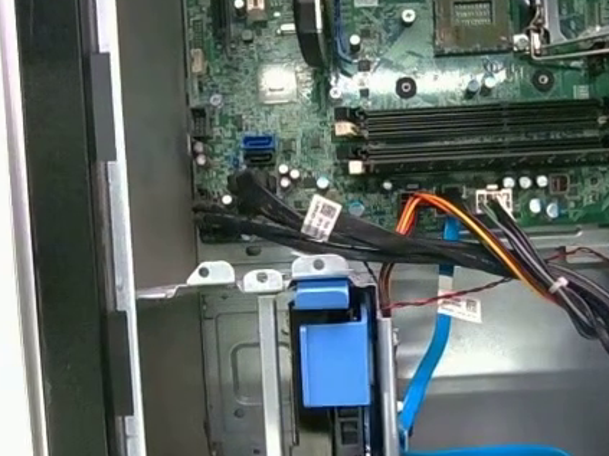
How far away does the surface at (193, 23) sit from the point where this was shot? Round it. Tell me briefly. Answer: 33 cm from the camera.
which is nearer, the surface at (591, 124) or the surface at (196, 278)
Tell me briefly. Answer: Closer: the surface at (196, 278)
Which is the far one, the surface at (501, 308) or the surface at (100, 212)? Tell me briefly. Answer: The surface at (501, 308).
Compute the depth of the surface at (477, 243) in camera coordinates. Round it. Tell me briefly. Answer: Looks like 27 cm.
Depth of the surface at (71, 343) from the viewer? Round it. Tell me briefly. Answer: Its depth is about 17 cm.
